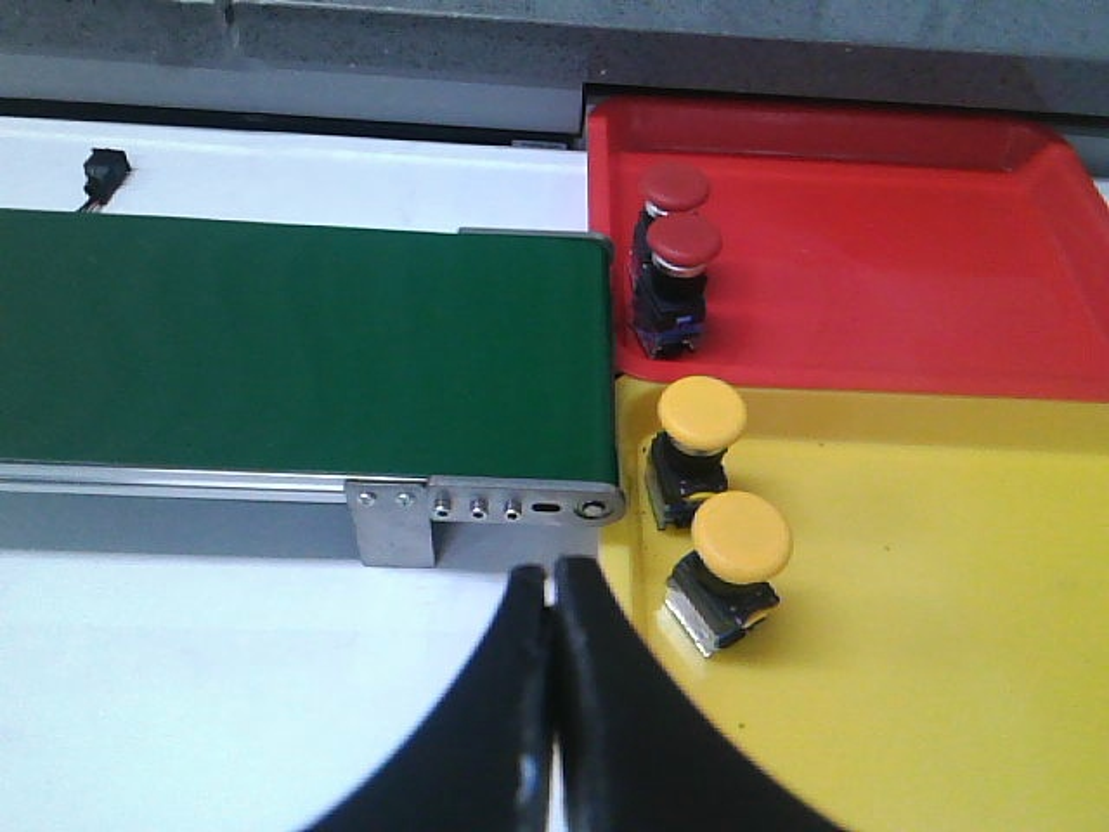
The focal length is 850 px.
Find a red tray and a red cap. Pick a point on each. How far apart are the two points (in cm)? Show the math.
Red tray: at (919, 252), depth ≈ 53.7 cm
Red cap: at (676, 186), depth ≈ 44.8 cm
Gap in the image plane ≈ 16.6 cm
Depth gap = 53.7 − 44.8 = 8.9 cm
Straight-line distance = √(gap in the image plane² + depth gap²) = √(16.6² + 8.9²) = 18.8 cm
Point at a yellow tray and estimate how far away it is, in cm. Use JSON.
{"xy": [922, 685], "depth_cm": 36.3}
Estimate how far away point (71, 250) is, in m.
0.409
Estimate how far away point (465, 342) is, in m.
0.386
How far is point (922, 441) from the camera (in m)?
0.439
